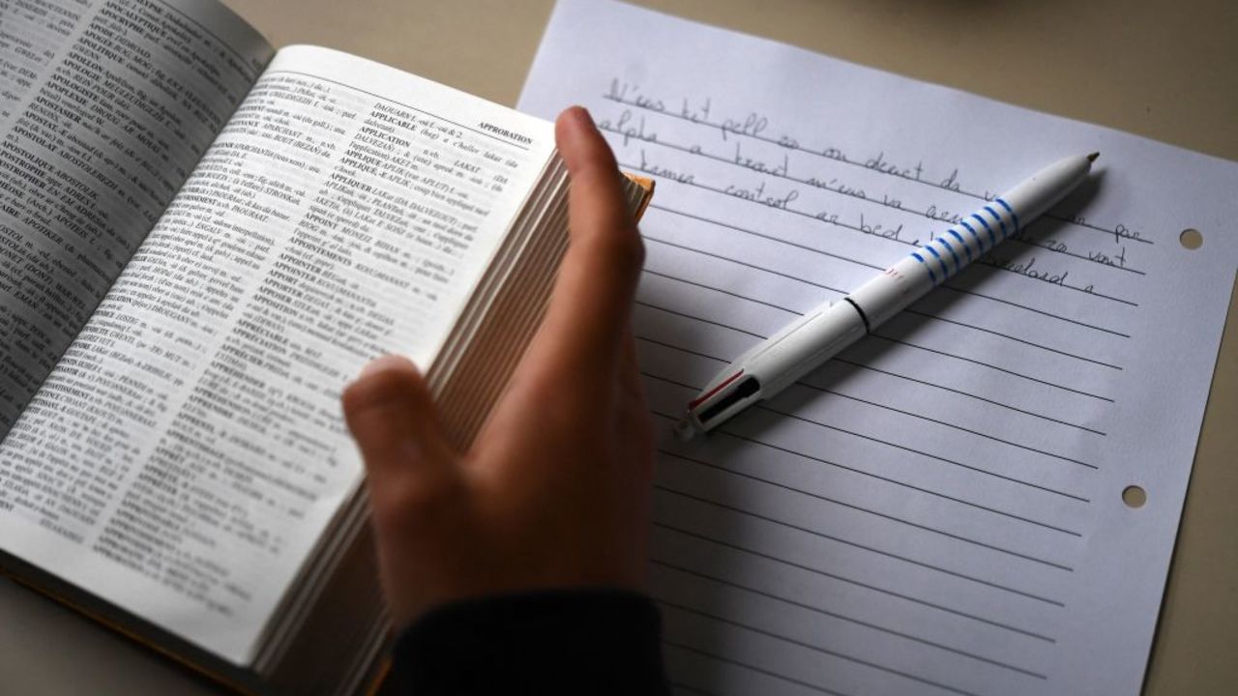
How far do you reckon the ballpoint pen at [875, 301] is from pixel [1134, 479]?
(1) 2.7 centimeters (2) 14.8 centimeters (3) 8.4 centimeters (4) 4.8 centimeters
3
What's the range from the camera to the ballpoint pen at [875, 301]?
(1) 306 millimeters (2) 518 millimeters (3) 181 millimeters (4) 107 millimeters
1
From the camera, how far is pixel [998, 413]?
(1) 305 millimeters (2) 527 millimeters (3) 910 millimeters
1
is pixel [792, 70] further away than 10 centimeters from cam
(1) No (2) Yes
2
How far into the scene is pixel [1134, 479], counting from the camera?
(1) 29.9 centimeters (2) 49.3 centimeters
1
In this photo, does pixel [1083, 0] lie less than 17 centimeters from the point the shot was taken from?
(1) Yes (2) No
2
